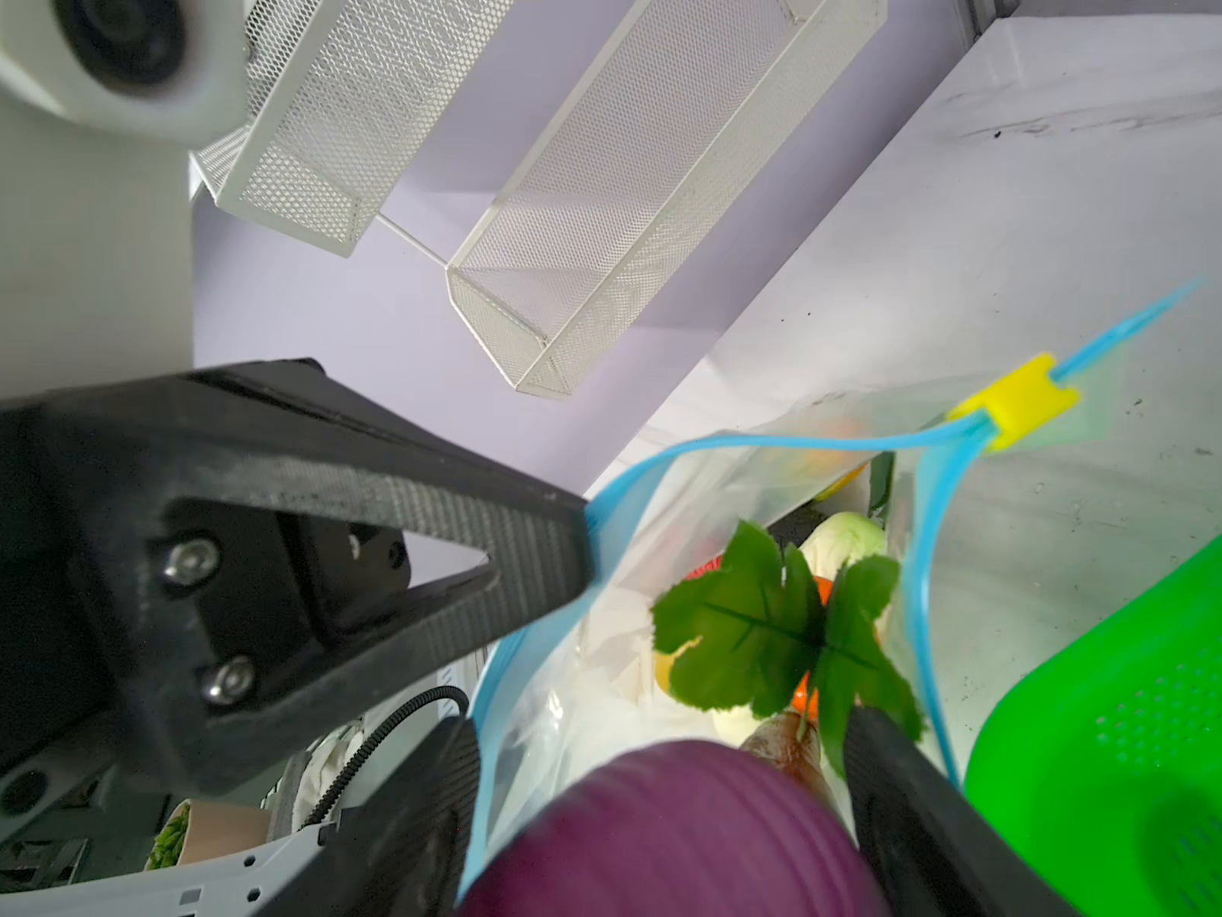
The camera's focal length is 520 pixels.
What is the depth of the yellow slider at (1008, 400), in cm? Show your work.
True size: about 1.1 cm
Opposite edges: (996, 381), (1030, 434)
Apparent size = sqrt((1030 - 996)^2 + (434 - 381)^2) = 63 px
Depth = focal length * true size / apparent size = 520 * 1.1 / 63 = 9.1 cm
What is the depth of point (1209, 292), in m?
0.27
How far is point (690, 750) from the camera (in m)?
0.08
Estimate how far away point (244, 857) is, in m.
0.30
